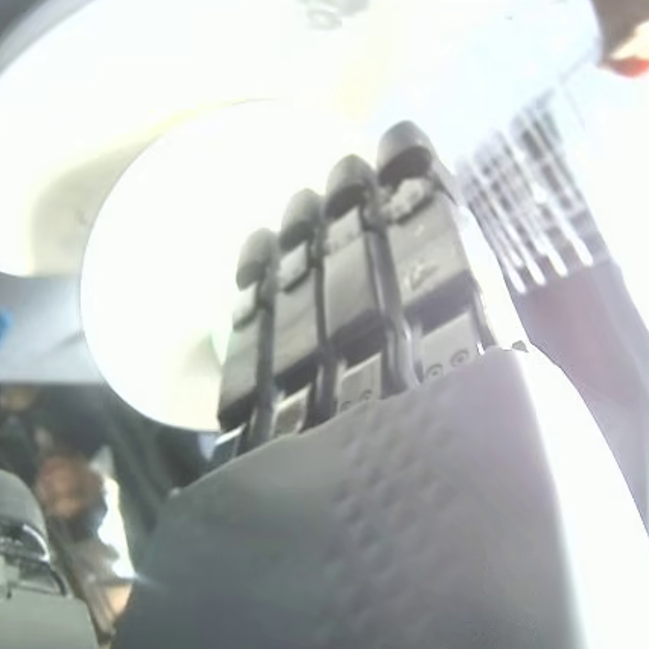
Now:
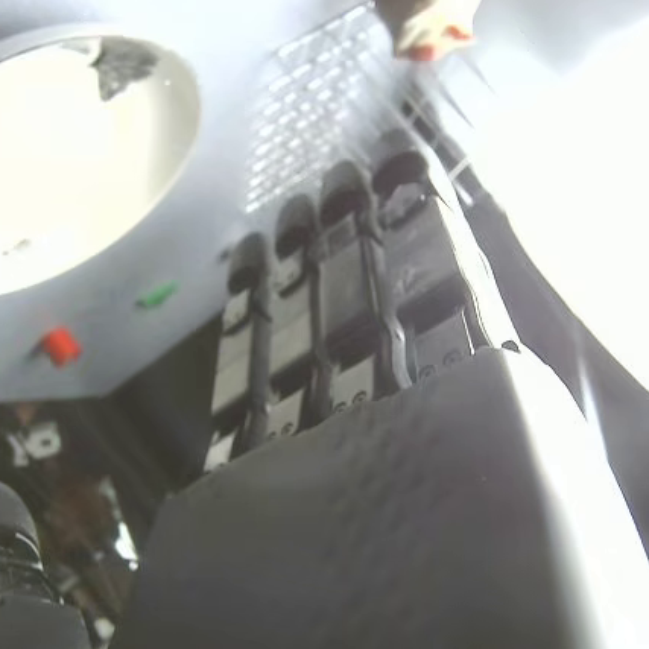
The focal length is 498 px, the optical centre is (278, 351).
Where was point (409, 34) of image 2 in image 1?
[633, 40]
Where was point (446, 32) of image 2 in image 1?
out of view
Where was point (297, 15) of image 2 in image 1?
out of view
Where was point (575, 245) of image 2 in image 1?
out of view
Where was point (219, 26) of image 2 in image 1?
out of view
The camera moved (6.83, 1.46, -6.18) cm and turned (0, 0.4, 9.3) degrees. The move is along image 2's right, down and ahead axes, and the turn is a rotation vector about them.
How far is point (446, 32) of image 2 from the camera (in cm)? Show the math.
In image 1: out of view, so can't triangulate
Estimated depth: about 30.4 cm
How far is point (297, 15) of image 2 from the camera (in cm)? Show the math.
In image 1: out of view, so can't triangulate
Estimated depth: about 31.8 cm
